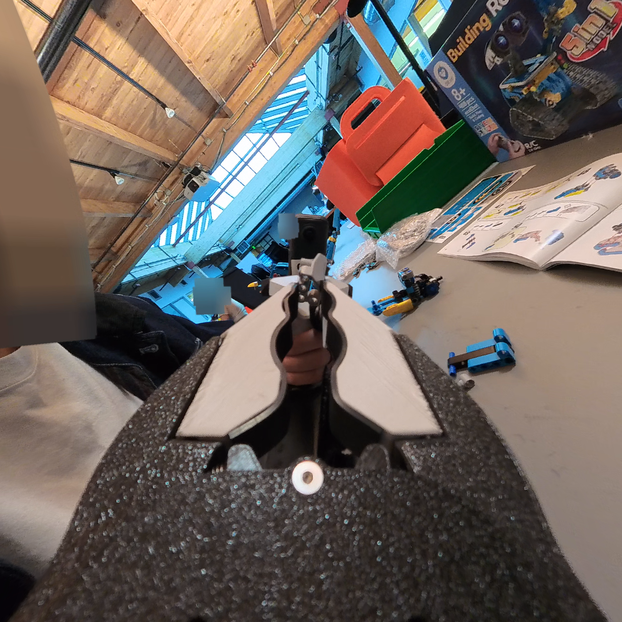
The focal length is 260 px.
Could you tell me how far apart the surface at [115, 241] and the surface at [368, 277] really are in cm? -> Somewhere around 576.3 centimeters.
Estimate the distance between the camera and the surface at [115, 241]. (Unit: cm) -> Estimated at 480.2 centimeters.
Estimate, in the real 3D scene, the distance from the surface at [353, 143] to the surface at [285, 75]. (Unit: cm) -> ~496.9 centimeters
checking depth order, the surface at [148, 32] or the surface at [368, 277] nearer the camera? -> The surface at [368, 277] is closer.
